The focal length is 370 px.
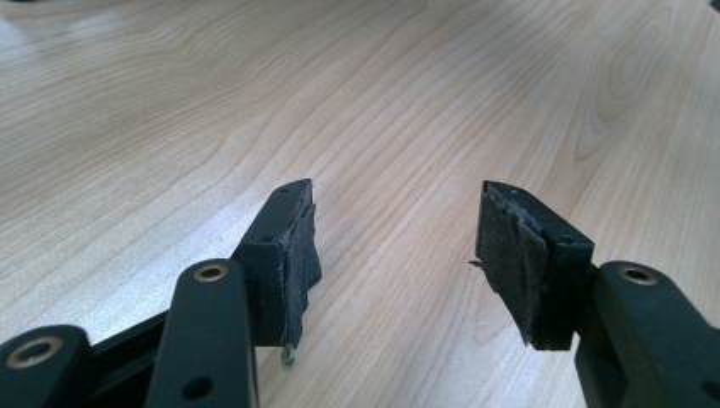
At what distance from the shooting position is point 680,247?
8.03 inches

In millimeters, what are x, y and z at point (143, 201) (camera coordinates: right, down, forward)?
(-77, -1, 131)

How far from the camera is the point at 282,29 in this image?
18.4 centimetres

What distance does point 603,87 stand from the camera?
24.7 centimetres

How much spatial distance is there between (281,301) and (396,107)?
13.2 centimetres

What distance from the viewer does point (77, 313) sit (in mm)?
112

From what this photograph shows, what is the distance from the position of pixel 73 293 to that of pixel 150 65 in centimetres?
9.5

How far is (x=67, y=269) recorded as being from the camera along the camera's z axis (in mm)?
116

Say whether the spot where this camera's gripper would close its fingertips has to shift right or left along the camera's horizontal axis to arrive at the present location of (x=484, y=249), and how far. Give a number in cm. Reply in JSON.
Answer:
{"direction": "right", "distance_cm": 2.6}

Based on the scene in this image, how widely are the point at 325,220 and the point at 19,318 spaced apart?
99 mm

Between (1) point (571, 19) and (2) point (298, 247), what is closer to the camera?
(2) point (298, 247)

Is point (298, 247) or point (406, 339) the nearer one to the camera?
point (298, 247)

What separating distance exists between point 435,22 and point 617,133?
133 millimetres

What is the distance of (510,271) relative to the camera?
9.0cm

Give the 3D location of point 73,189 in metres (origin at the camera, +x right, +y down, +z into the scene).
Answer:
(-0.099, -0.005, 0.126)

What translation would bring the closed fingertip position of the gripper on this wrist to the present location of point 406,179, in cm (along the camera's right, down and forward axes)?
(1.1, -1.3, 5.7)

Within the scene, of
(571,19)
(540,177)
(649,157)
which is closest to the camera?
(540,177)

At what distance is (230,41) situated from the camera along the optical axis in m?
0.171

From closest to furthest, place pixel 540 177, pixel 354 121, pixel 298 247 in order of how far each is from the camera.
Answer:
pixel 298 247
pixel 354 121
pixel 540 177

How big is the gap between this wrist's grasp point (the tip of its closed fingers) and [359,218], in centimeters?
4.3

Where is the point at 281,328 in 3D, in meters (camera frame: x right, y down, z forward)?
(-0.017, 0.027, 0.079)

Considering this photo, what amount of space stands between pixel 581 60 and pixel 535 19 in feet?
0.140

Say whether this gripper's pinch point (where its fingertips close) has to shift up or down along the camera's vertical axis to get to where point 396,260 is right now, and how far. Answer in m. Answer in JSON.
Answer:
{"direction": "down", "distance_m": 0.021}

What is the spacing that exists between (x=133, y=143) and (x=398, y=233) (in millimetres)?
109

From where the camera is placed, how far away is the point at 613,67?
0.856 feet

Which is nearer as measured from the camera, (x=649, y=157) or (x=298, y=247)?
(x=298, y=247)

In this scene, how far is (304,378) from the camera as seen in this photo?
123 millimetres
